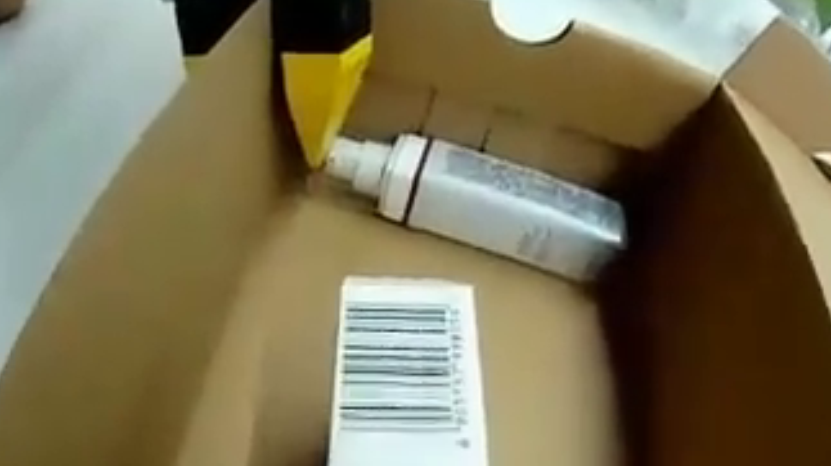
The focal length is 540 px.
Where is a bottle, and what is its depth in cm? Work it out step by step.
Position in the image: (456, 194)
Edge pixels: (463, 239), (489, 158)
Apparent span = sqrt((489 - 463)^2 + (239 - 158)^2) = 85 px
Actual span ≈ 3.2 cm
Depth = focal length * actual span / apparent span = 540 * 3.2 / 85 = 20.3 cm
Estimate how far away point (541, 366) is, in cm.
18.3
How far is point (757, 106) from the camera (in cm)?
16.4
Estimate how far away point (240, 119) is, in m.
0.14
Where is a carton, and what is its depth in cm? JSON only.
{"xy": [770, 420], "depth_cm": 11.1}
